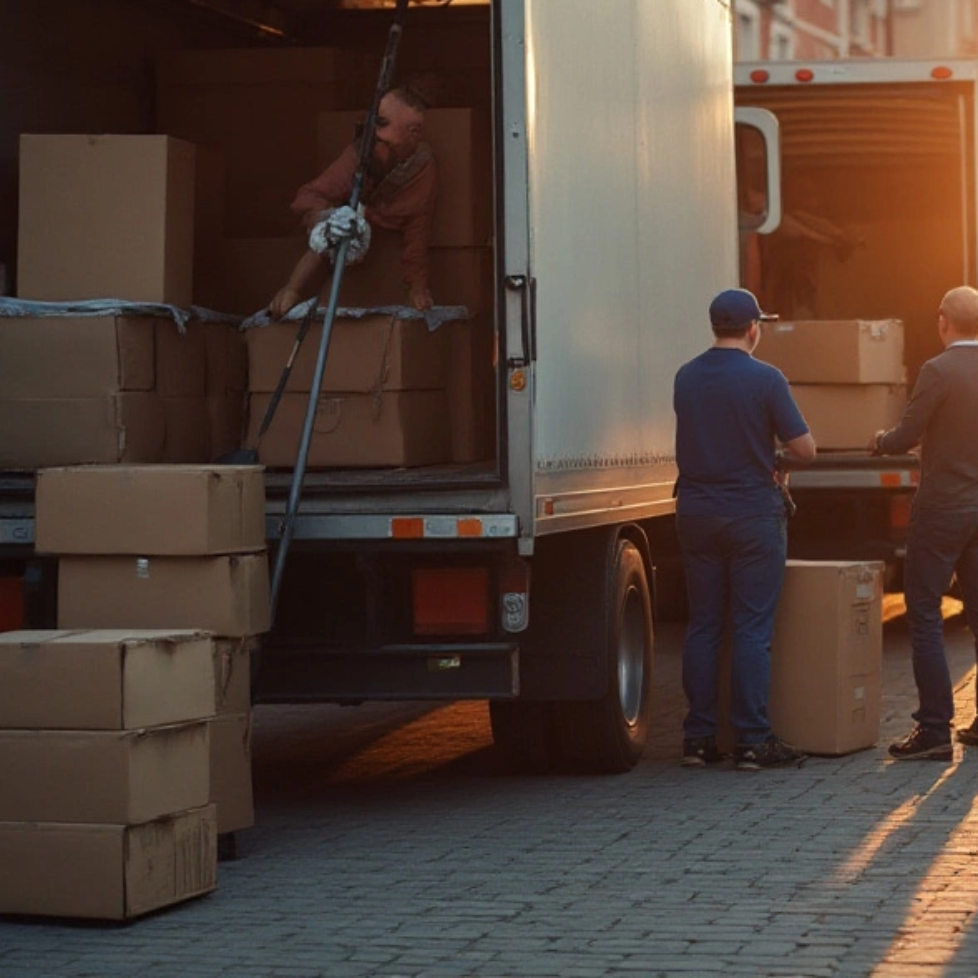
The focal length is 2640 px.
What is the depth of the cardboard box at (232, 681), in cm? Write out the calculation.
Endpoints: (233, 637), (233, 714)
Physical span ≈ 24.2 cm
Span in the image = 714 − 637 = 77 px
Depth = focal length × physical span / span in the image = 2640 × 24.2 / 77 = 829.7 cm
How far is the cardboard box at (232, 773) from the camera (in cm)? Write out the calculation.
Endpoints: (229, 713), (233, 833)
Physical span ≈ 37.7 cm
Span in the image = √((233 − 229)² + (833 − 713)²) = 120 px
Depth = focal length × physical span / span in the image = 2640 × 37.7 / 120 = 829.4 cm
